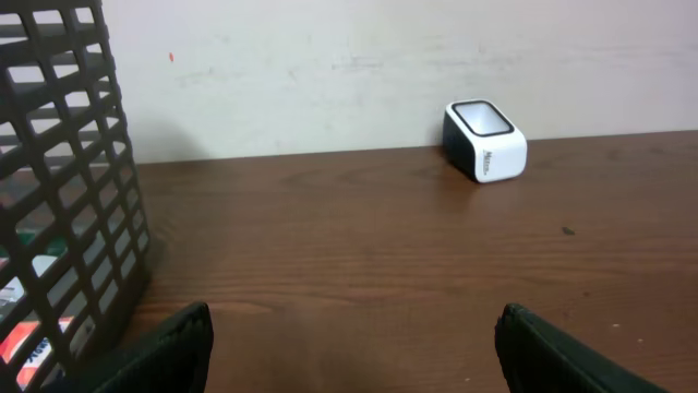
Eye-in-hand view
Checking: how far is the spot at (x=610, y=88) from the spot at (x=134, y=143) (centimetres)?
approximately 81 centimetres
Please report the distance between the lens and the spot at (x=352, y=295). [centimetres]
approximately 33 centimetres
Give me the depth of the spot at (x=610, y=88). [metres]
approximately 0.61 metres
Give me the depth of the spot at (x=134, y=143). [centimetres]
approximately 58 centimetres
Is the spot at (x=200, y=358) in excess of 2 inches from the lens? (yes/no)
yes
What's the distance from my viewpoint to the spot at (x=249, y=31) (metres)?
approximately 0.51 metres
